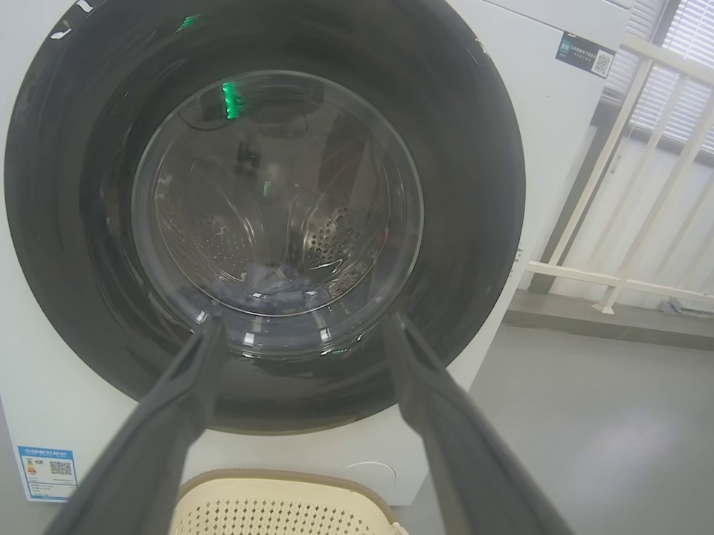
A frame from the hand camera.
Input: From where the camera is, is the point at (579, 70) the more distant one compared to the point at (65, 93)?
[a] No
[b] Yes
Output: b
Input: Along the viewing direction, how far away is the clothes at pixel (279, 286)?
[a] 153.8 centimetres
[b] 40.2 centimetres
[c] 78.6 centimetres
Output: b
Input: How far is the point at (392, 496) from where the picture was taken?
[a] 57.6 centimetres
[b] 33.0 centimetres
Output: a
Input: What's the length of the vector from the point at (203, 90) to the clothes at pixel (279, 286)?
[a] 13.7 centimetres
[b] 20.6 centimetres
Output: b
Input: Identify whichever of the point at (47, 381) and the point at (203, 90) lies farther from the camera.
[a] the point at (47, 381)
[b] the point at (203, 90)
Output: a
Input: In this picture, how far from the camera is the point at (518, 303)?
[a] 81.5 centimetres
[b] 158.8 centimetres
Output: b
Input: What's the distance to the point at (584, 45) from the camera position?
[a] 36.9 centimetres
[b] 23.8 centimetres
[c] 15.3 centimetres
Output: a
